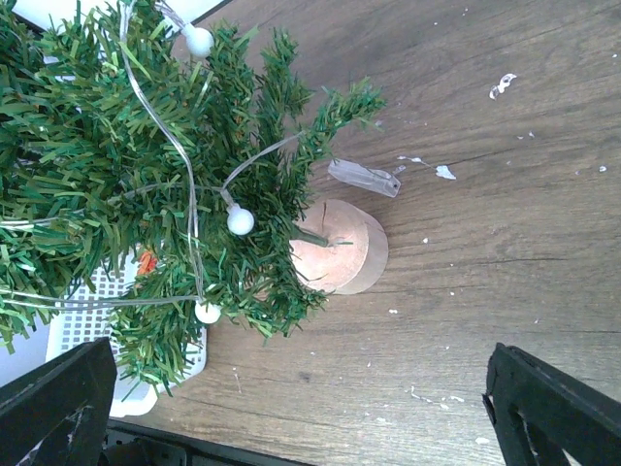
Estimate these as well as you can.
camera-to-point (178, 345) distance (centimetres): 20
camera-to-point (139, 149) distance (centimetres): 19
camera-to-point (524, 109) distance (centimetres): 35
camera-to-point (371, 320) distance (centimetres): 40
